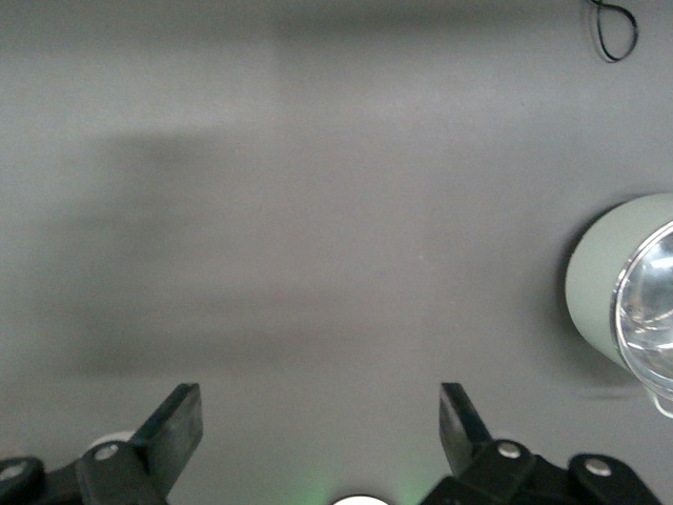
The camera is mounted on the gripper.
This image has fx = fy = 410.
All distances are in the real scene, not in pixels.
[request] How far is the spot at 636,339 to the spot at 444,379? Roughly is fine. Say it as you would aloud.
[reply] eleven inches
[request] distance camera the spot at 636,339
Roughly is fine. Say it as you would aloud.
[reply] twenty-two inches
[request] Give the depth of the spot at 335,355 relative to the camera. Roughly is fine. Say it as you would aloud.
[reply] twenty-five inches
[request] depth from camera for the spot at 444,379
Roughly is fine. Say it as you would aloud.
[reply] twenty-five inches
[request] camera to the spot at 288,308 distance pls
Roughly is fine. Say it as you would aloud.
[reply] twenty-five inches
